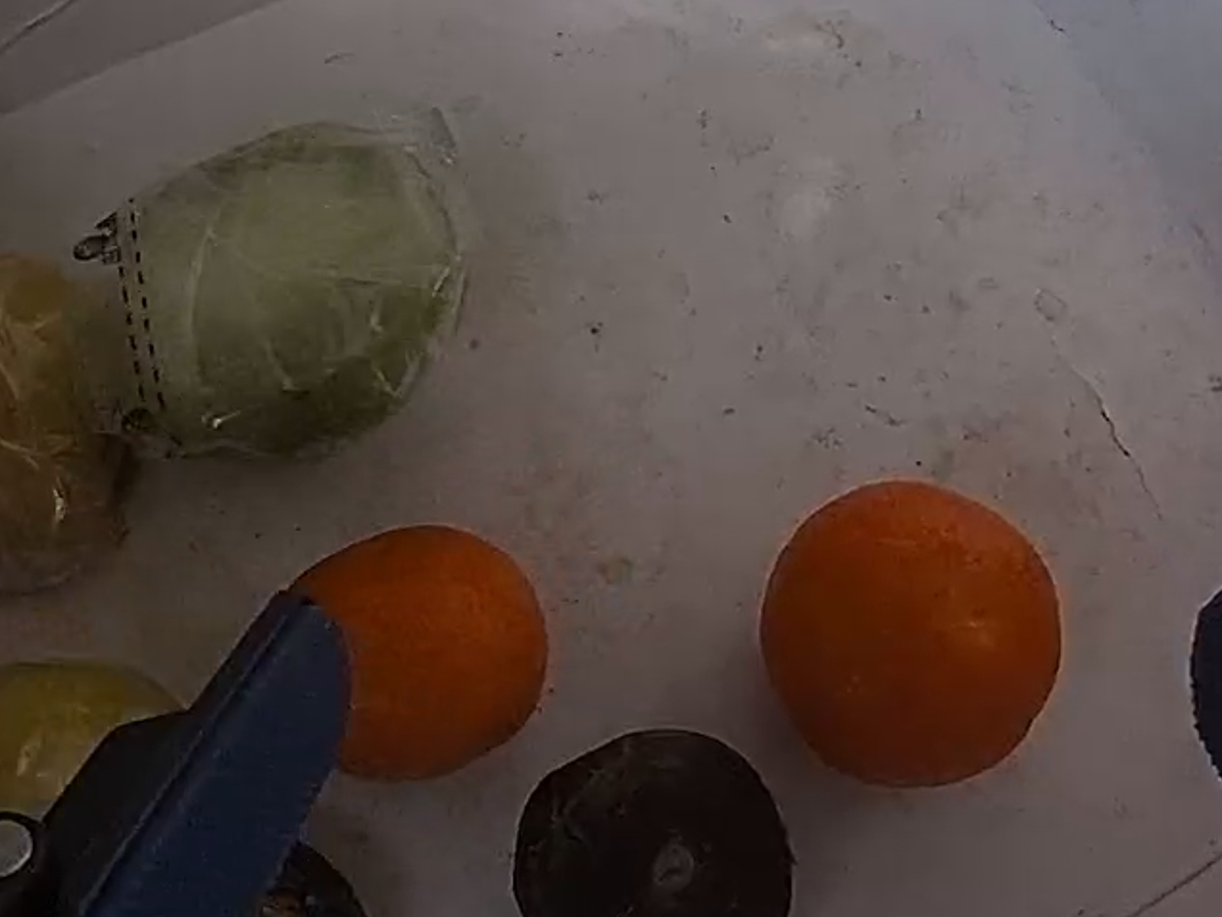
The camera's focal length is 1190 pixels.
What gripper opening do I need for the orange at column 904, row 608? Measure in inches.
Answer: 1.7 inches.
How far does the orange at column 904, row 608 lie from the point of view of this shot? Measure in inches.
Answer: 6.3 inches.
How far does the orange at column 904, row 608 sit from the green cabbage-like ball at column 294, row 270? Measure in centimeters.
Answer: 10.0 centimeters.
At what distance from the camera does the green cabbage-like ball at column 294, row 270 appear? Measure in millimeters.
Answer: 165 millimeters.
